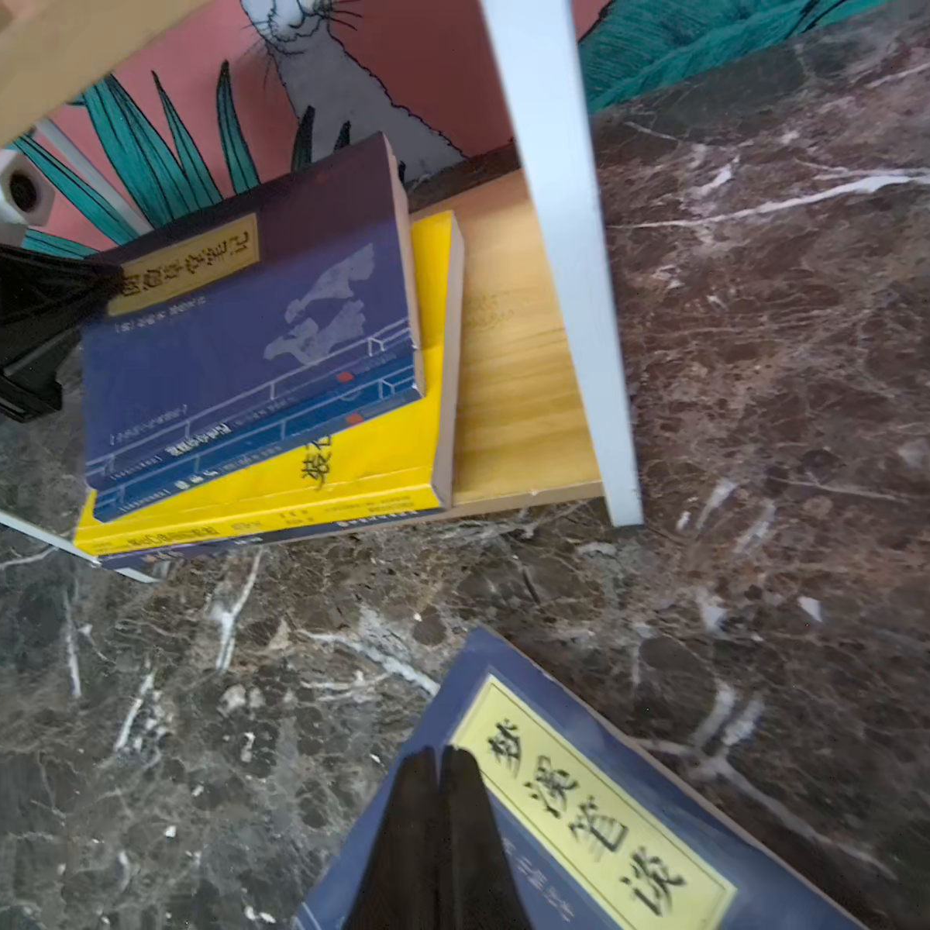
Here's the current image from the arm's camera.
To get the top navy book at column 259, row 338 out of the picture by the longest sideways route, do I slide it right or left?
right
Turned a quarter turn counterclockwise, would the top navy book at column 259, row 338 sit above the yellow label at column 588, row 812 in the picture?
no
Does moving the yellow label at column 588, row 812 a short way to the left in the image take it farther from the yellow book at column 379, row 450?
no
